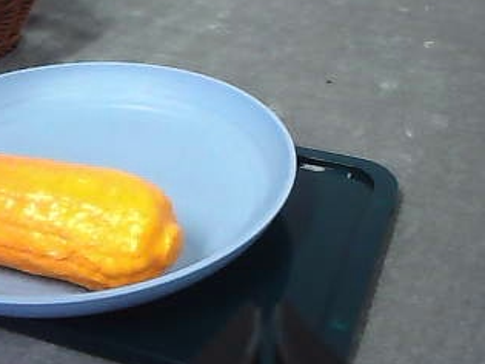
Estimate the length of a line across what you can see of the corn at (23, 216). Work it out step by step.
True span ≈ 4.4 cm
Opposite edges: (11, 267), (37, 159)
Apparent span = √((37 - 11)² + (267 - 159)²) = 111 px
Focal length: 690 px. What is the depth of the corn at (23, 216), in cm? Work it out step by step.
Distance = focal length × true span / apparent span = 690 × 4.4 / 111 = 27.4 cm
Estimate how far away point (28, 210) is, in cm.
26.8
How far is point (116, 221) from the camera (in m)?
0.261
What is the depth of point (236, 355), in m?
0.098
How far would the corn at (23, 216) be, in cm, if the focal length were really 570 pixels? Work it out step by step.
Distance = focal length × true span / apparent span = 570 × 4.4 / 111 = 22.6 cm
